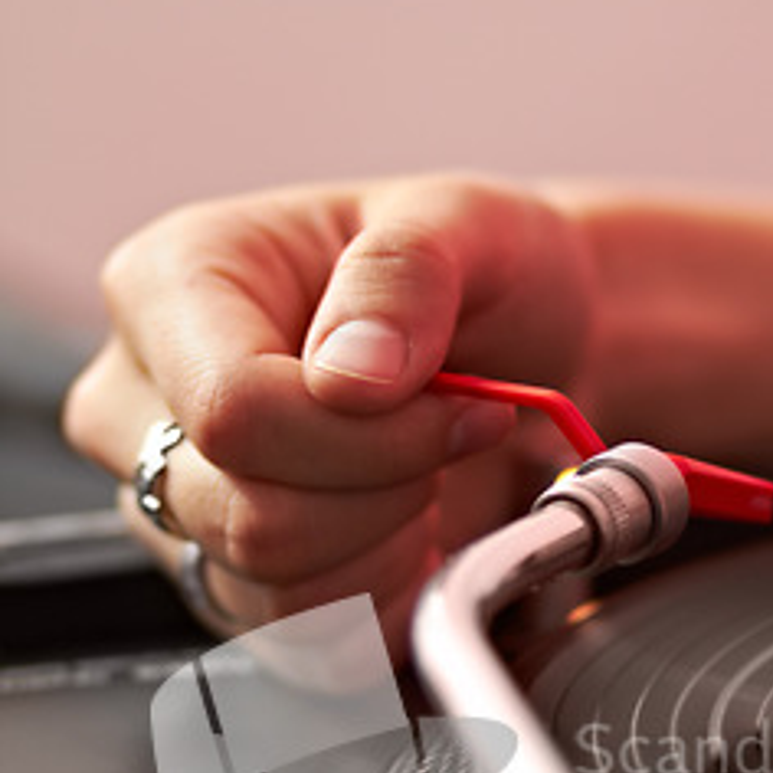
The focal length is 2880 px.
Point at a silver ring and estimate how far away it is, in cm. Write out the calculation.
Position in the image: (155, 476)
Edge pixels: (158, 424), (158, 525)
Apparent size = 525 − 424 = 101 px
Actual size ≈ 1.9 cm
Distance from the camera = focal length × actual size ÷ apparent size = 2880 × 1.9 ÷ 101 = 54.2 cm
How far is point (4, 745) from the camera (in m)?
0.514
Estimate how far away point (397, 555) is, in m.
0.550
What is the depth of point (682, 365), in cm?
68.0
